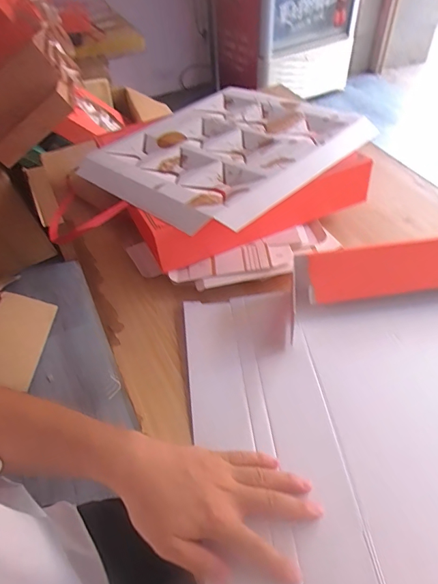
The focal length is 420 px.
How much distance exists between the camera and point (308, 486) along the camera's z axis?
0.400 m

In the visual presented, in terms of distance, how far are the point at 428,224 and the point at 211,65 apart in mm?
1924

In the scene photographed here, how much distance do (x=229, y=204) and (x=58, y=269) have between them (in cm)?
130.6

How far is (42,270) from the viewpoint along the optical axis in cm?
166.0

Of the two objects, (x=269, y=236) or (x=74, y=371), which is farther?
(x=74, y=371)

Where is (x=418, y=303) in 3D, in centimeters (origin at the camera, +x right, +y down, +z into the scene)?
(24.9, 1.5, 53.0)

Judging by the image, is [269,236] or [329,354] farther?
[269,236]

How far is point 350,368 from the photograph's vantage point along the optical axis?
503mm

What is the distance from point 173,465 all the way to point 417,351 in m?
0.316

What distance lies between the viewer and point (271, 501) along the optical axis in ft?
1.258

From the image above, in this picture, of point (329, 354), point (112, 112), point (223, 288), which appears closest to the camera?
point (329, 354)

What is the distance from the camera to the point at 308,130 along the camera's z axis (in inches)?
27.16

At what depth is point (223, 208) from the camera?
1.775ft

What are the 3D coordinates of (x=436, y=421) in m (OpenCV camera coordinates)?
(0.238, 0.141, 0.462)

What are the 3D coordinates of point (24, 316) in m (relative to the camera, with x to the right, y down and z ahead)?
(-0.647, 0.081, 1.372)

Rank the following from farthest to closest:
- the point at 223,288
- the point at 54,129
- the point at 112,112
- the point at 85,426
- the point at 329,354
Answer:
the point at 112,112
the point at 54,129
the point at 223,288
the point at 329,354
the point at 85,426

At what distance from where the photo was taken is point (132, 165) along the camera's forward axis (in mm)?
667

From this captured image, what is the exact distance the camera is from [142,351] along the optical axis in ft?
1.740

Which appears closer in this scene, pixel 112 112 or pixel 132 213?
pixel 132 213

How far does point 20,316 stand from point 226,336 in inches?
42.11

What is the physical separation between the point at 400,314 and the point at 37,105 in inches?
44.13

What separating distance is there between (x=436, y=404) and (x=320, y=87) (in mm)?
2270

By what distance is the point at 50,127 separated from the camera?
1.271m
